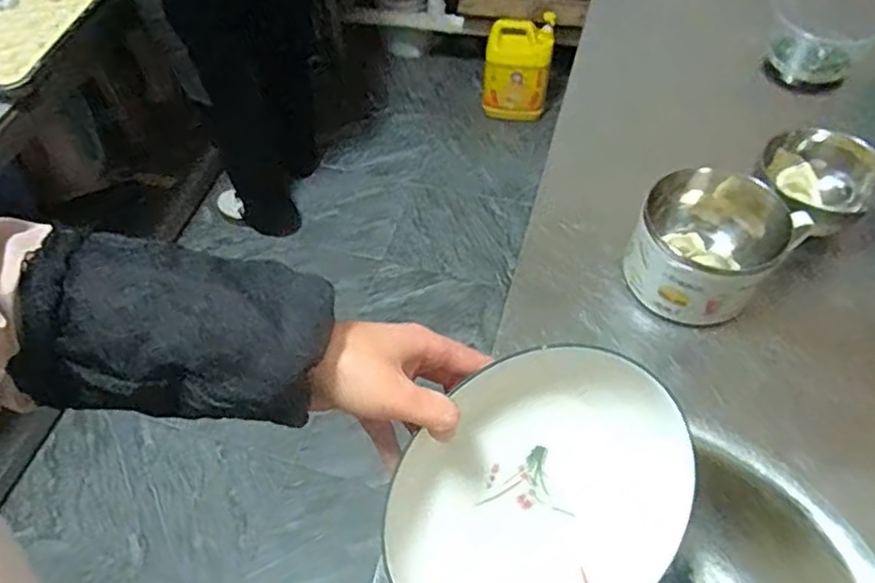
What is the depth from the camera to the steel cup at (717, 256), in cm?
66.8
